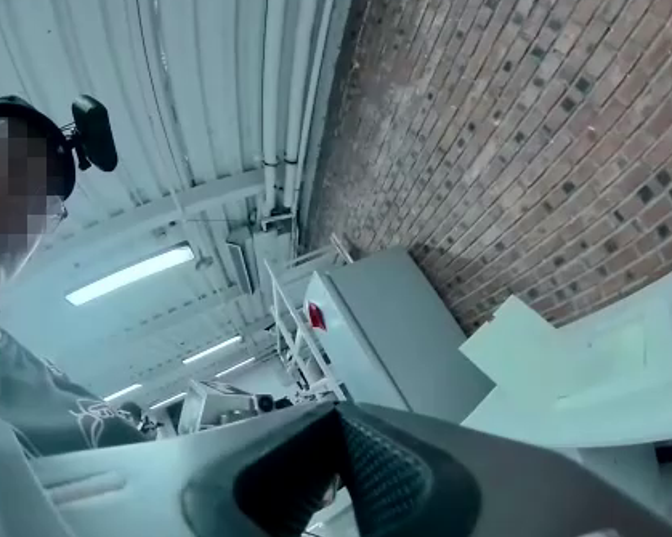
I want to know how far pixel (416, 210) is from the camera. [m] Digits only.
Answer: 1.27
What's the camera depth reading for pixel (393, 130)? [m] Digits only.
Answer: 1.18
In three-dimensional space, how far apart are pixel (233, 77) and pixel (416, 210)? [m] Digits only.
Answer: 1.55
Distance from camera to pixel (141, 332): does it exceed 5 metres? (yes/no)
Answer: no
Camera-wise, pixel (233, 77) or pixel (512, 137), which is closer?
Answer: pixel (512, 137)
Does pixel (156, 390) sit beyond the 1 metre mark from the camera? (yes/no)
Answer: yes
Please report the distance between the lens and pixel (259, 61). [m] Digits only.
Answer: 1.39
